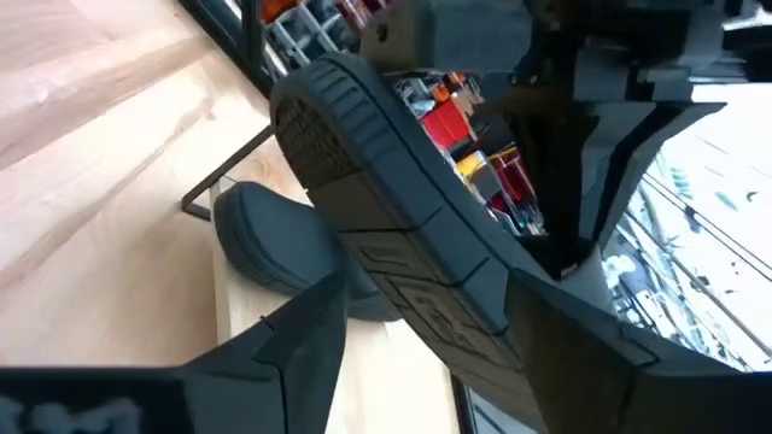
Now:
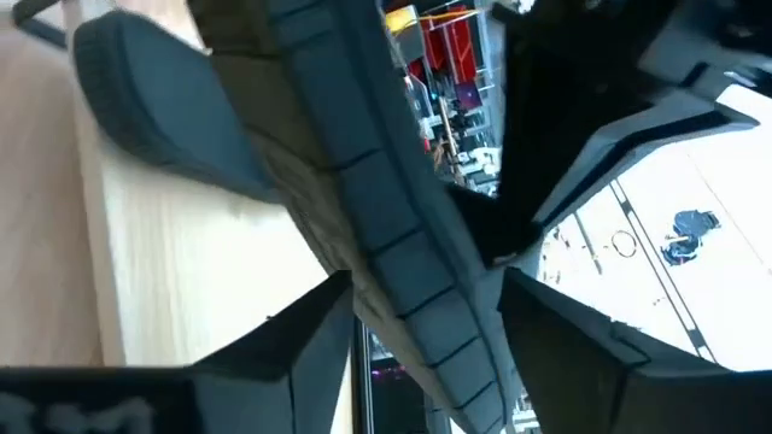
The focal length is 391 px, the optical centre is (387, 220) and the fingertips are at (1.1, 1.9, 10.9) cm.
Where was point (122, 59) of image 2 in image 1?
[242, 210]
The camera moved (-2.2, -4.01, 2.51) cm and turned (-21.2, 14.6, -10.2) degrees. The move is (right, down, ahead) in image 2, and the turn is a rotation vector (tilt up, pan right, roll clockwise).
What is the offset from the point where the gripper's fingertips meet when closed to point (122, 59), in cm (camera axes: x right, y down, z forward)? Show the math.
In image 1: (242, 210)
Lens distortion: small
Without the rotation = (242, 210) rotated by (21.2, -14.6, 10.2) degrees = (110, -2)
Shift in y = -2 - 59 = -61 px
Pixels from centre = -2 - 220 = -222 px
Depth = (focal length · move down - pixels from centre · move ahead) / shift = (391 · (-4.01) - (-222) · 2.51) / (-61) = (-1567.91 - (-557.22)) / (-61) = -1010.69 / (-61) = 16.6 cm
Right of the camera ≈ -11.4 cm
Down from the camera ≈ -6.9 cm
From the fingertips = (right, down, depth) - fingertips = (-11.4, -6.9, 16.6) - (1.1, 1.9, 10.9) = (-12.5, -8.8, 5.7) cm
Would closing now pinch that exact spot? no
